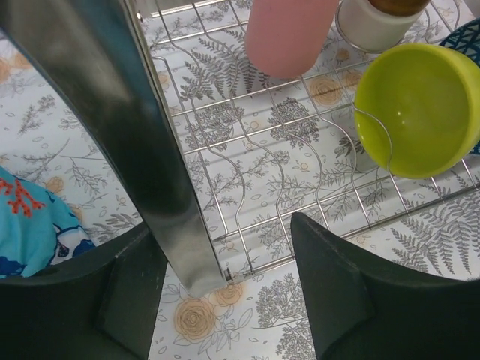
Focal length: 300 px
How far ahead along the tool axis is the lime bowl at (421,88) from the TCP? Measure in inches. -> About 5.8 in, forward only.
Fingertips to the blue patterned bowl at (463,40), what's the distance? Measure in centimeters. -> Estimated at 28.5 cm.
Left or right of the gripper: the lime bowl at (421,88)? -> My answer: right.
